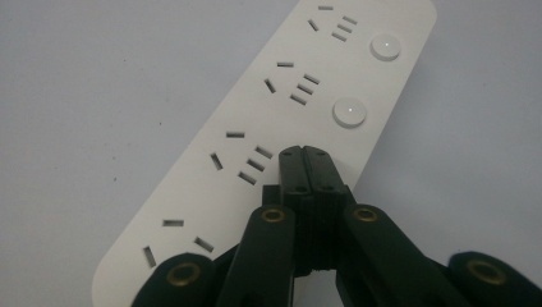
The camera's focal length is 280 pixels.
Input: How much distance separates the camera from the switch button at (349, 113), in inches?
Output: Roughly 4.7 in.
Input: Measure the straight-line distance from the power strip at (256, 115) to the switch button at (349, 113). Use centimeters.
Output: Straight line: 4.0 cm.
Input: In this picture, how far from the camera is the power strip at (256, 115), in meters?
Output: The power strip at (256, 115) sits about 0.118 m away.
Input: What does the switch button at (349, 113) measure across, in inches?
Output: The switch button at (349, 113): about 0.6 in.
